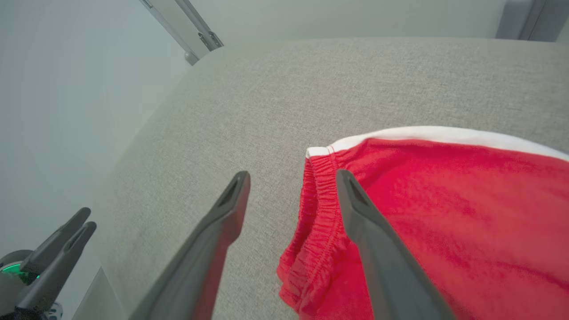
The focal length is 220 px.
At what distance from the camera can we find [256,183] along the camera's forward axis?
0.798 feet

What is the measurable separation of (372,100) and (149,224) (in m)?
0.325

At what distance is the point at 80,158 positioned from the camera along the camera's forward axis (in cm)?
55.1

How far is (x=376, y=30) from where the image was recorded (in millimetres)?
519

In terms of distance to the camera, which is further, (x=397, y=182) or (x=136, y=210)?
(x=136, y=210)

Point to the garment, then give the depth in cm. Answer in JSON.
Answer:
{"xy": [444, 213], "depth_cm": 15.3}

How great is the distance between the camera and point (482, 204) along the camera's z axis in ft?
0.477

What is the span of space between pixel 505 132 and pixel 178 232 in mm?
336

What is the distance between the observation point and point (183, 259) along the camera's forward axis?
0.064 metres

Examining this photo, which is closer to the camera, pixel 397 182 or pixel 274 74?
pixel 397 182

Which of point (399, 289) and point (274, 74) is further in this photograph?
point (274, 74)

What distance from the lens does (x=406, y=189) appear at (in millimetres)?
173

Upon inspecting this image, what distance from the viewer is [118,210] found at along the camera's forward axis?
0.347m

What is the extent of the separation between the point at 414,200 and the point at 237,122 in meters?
0.238

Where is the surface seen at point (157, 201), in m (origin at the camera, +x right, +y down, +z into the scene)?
(-0.182, 0.060, 0.311)

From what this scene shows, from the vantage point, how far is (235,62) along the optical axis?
0.418 m

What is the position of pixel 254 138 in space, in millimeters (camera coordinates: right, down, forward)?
(-37, -27, 279)

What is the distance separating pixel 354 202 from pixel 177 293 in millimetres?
66
